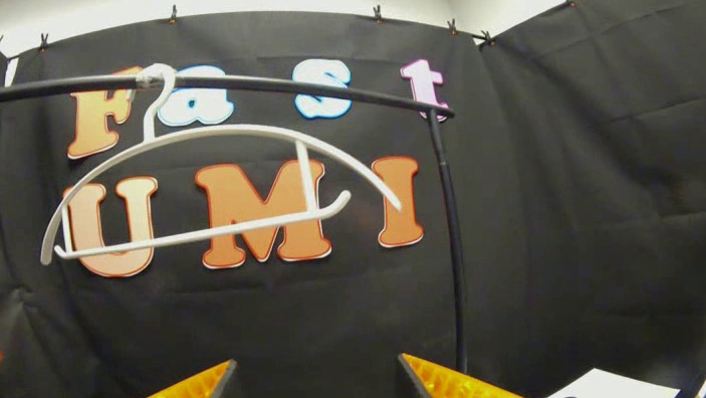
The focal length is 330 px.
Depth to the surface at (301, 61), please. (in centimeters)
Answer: 101.9 centimeters
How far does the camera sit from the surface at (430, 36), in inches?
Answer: 48.5 inches
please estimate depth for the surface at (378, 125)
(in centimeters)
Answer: 104.5 centimeters
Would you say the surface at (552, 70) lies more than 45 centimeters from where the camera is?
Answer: yes
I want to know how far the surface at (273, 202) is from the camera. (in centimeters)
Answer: 89.2 centimeters
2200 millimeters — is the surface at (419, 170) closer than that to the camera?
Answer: yes
